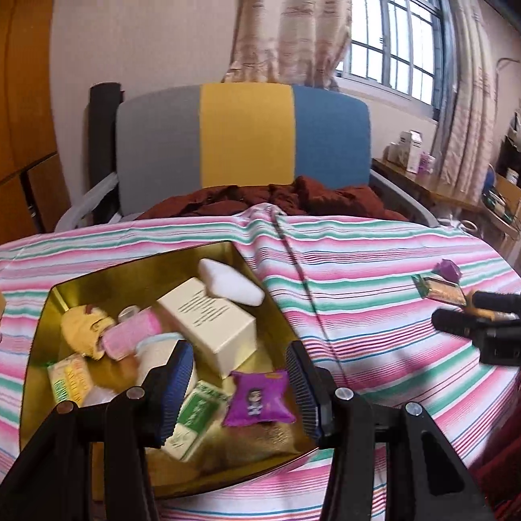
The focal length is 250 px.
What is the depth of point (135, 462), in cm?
4.7
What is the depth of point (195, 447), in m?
0.15
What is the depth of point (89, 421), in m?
0.06
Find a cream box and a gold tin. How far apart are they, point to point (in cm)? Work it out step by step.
Cream box: pixel (211, 321), depth ≈ 22.6 cm
Gold tin: pixel (40, 341), depth ≈ 21.4 cm
Offset across the image ≈ 21.0 cm
Depth offset = 22.6 − 21.4 = 1.2 cm
Total distance = √(offset across the image² + depth offset²) = √(21.0² + 1.2²) = 21.0 cm
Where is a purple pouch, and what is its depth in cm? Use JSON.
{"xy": [259, 399], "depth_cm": 18.4}
